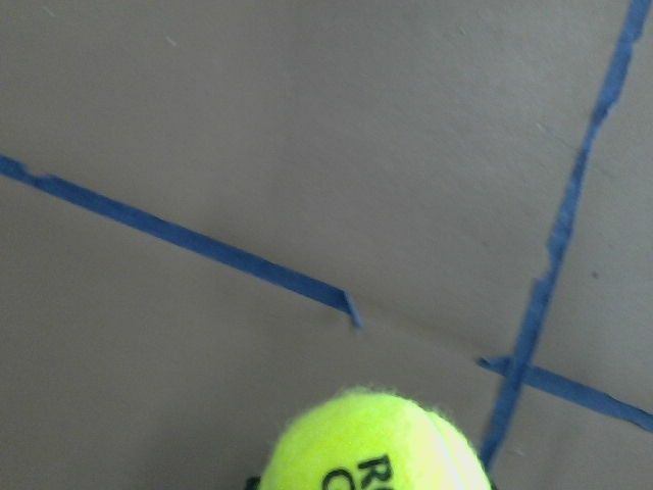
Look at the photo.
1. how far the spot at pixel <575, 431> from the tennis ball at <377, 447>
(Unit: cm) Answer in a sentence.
The actual distance between the spot at pixel <575, 431> and the tennis ball at <377, 447> is close to 16.7 cm.
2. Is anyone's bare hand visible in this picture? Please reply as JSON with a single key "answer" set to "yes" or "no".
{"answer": "no"}
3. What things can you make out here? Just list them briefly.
tennis ball, blue tape strips, greyish surface
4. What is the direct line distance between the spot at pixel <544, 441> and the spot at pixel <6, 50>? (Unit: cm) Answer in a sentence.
The straight-line distance between the spot at pixel <544, 441> and the spot at pixel <6, 50> is 34.8 cm.
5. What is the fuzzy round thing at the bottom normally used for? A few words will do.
playing tennis
